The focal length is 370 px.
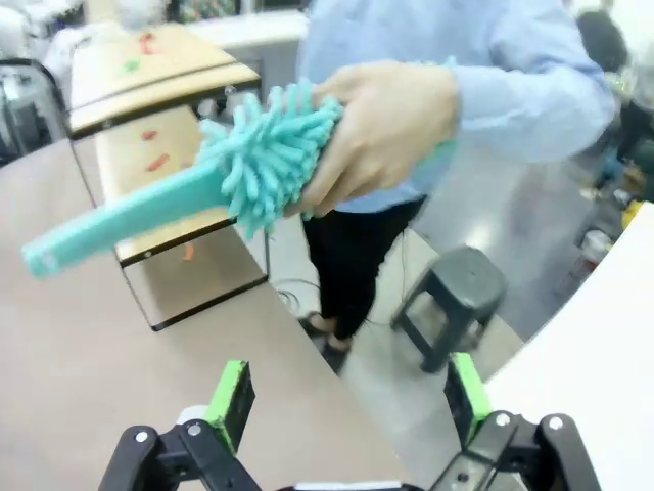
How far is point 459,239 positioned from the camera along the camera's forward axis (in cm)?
205.3

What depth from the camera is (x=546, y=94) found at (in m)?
0.276

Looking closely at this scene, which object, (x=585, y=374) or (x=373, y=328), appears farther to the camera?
(x=373, y=328)

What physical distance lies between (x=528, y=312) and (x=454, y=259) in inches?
31.86

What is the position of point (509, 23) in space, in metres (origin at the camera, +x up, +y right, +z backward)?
(0.291, 0.231, -0.360)

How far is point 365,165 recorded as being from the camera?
255mm

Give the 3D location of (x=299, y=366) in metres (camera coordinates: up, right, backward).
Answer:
(-0.161, -0.038, -0.504)

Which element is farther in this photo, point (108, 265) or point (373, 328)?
point (373, 328)

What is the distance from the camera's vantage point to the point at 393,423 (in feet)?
4.331

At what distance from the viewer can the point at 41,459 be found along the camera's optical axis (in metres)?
0.349

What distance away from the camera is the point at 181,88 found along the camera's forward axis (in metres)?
0.318

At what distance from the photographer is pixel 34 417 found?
1.272 ft

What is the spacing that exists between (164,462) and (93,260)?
0.649m

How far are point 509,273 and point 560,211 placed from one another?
99.8cm

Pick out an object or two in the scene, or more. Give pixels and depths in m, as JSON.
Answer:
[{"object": "duster", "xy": [205, 184], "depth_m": 0.229}]

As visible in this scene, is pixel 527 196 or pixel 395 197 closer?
pixel 395 197

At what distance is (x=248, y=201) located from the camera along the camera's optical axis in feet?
0.768

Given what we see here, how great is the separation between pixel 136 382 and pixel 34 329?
240 mm
